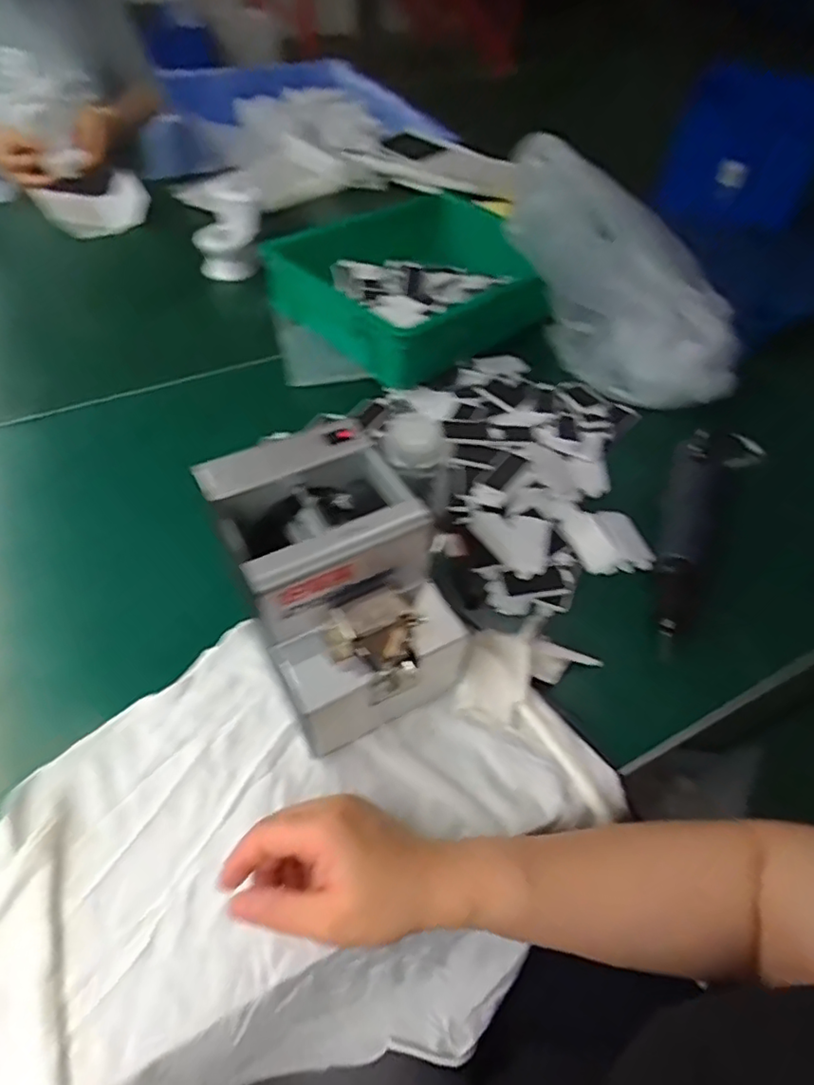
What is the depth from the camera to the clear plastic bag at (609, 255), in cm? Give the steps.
Edges: (511, 159), (737, 385)
Real span across the line of sight ≈ 35.5 cm
Span in pixels = √((737 − 511)² + (385 − 159)²) = 320 px
Focal length ≈ 600 px
Distance = focal length × real span / span in pixels = 600 × 35.5 / 320 = 66.6 cm
